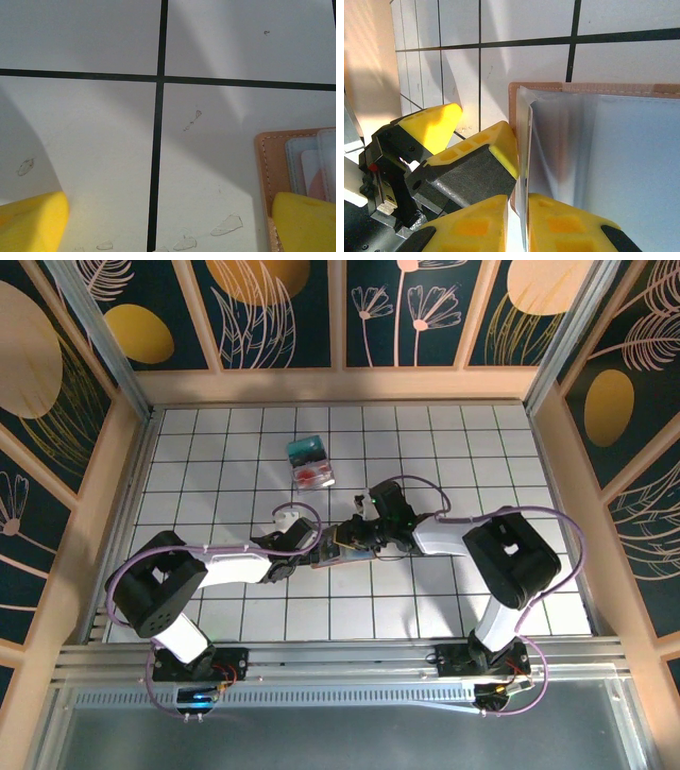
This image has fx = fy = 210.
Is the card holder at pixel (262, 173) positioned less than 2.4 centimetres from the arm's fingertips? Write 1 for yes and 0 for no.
0

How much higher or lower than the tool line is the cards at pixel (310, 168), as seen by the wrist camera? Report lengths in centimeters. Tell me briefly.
1.4 centimetres up relative to the gripper axis.

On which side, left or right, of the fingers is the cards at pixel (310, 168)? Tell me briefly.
Right.

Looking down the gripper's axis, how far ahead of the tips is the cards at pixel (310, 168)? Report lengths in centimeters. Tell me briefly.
Around 0.7 centimetres forward.

